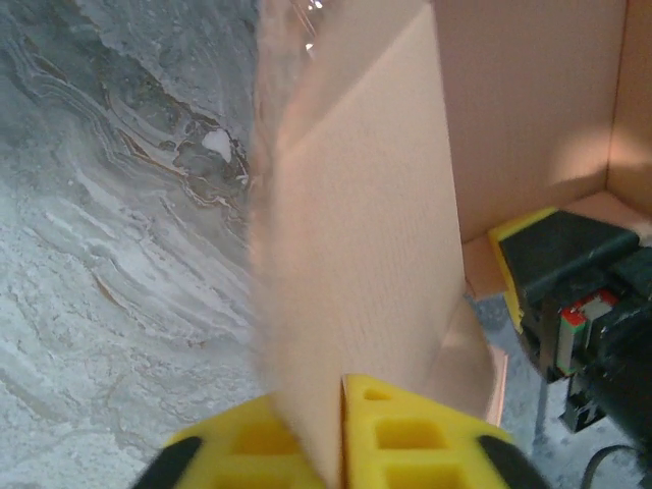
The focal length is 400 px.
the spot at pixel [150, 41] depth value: 0.23 m.
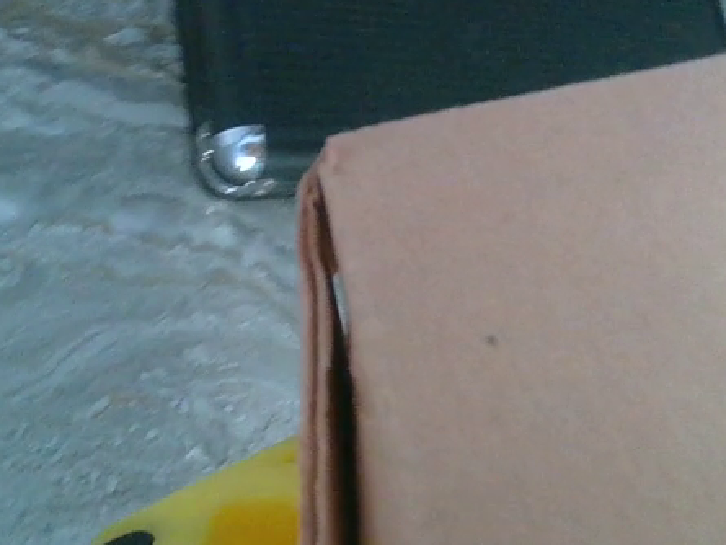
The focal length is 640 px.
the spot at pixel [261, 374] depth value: 0.28 m.
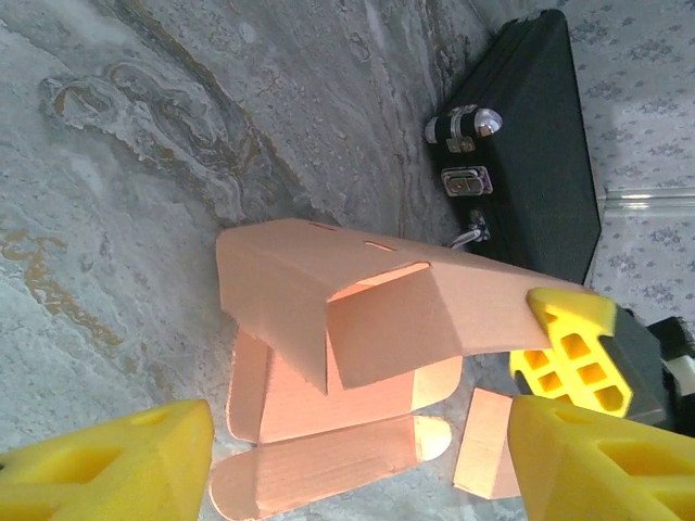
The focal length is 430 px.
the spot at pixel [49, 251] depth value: 0.17 m.
